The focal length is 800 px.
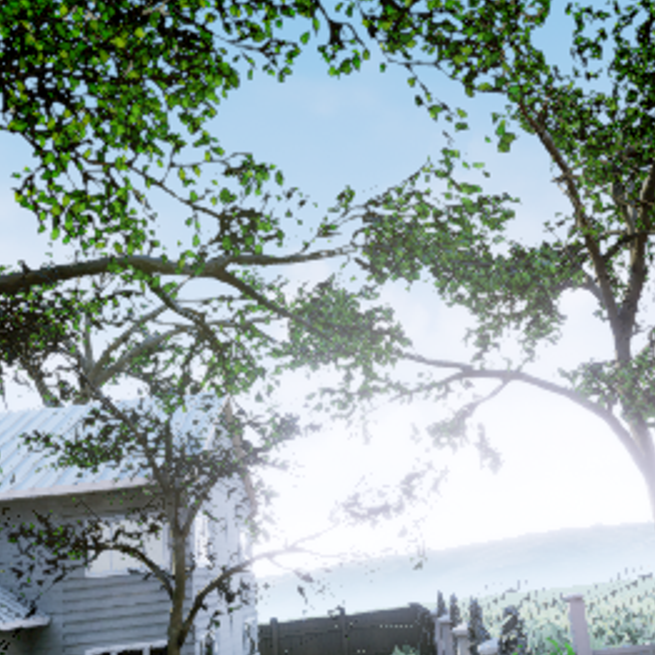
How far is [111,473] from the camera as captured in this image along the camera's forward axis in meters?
19.9

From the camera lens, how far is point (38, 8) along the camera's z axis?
11993 millimetres

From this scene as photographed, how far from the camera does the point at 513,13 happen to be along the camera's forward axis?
1556cm

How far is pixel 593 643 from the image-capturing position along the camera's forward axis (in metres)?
23.2

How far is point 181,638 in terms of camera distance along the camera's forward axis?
15041 millimetres

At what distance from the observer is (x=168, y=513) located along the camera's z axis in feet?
52.8

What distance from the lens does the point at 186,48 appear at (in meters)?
12.3

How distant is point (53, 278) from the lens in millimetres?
9917

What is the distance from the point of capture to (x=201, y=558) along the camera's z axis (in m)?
20.8

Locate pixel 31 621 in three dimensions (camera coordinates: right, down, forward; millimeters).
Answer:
(-6469, 6581, 18158)
